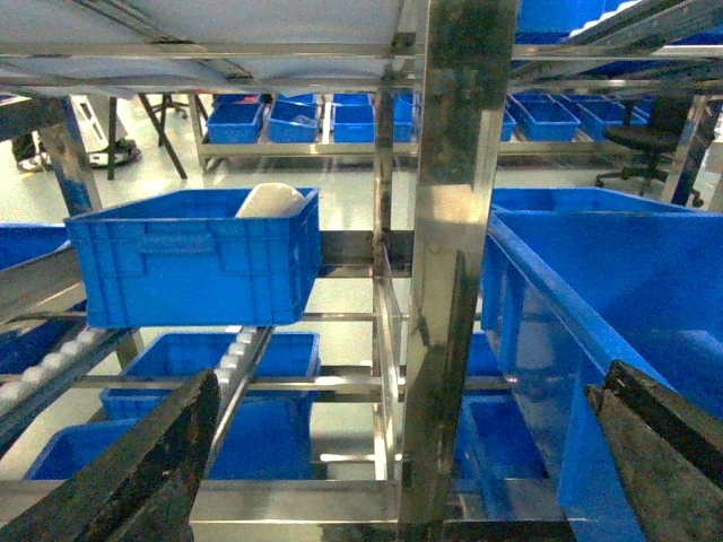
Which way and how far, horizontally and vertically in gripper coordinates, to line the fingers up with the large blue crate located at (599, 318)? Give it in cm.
To line the gripper up with the large blue crate located at (599, 318) in its own frame, it should move 13.8 centimetres right and 10.2 centimetres down.
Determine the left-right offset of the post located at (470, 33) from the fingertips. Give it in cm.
In the left-right direction, the post located at (470, 33) is displaced from the claw by 3.2 centimetres right.
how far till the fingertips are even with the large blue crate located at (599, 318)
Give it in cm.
The fingertips would draw level with the large blue crate located at (599, 318) after a forward move of 16.7 centimetres.
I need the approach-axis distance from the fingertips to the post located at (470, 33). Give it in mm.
Along the gripper's pointing direction, the post located at (470, 33) lies ahead of the fingertips by 141 millimetres.
